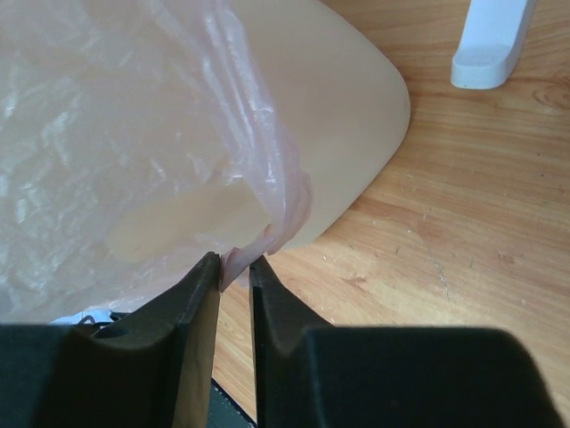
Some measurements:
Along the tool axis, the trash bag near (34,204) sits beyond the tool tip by 1.8 centimeters.
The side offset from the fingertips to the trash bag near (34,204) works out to 8.0 centimeters left.
